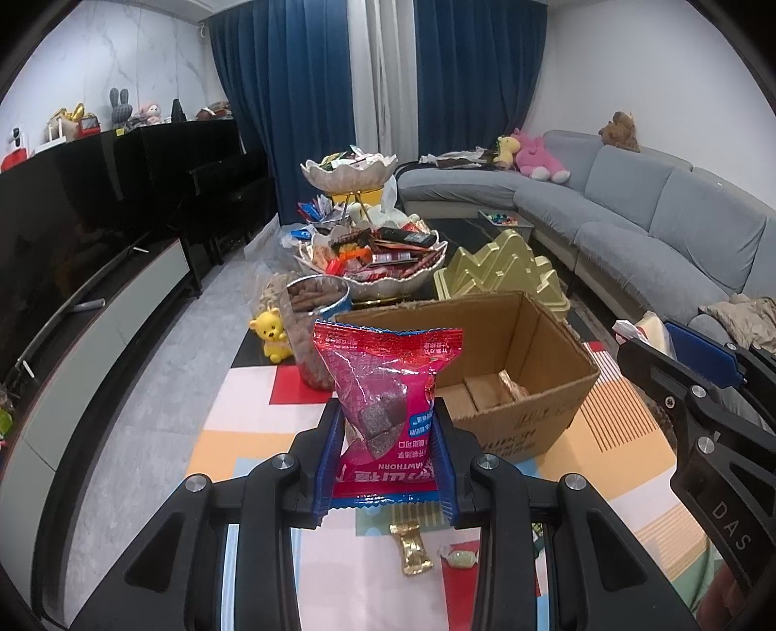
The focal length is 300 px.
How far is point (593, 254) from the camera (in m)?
0.982
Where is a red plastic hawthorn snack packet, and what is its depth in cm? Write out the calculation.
Pixel: (383, 373)
Edges: (379, 482), (388, 331)
Size in the image = sqrt((388 - 379)^2 + (482 - 331)^2) = 151 px
Actual size ≈ 5.4 cm
Distance = focal length * actual size / size in the image = 300 * 5.4 / 151 = 10.7 cm
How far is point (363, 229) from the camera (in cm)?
63.7
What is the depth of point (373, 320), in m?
0.314
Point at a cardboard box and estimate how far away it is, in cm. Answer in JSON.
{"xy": [510, 331], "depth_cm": 36.5}
